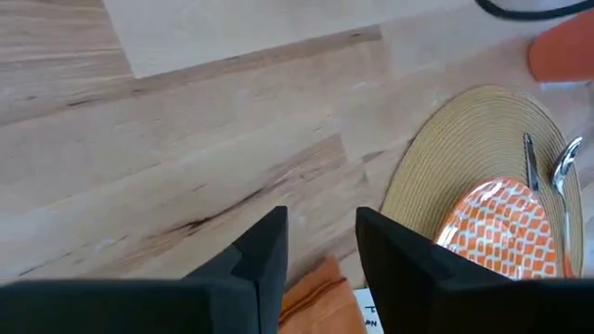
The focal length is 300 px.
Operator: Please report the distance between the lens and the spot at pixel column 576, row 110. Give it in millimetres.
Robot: 379 millimetres
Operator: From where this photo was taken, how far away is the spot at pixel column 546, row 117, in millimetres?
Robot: 344 millimetres
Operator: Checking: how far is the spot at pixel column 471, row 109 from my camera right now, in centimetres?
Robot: 27.8 centimetres
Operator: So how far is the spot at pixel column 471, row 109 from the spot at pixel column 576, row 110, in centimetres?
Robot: 21.8 centimetres
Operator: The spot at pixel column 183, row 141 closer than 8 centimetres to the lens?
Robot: no
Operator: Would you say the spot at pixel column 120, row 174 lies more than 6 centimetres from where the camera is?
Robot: yes
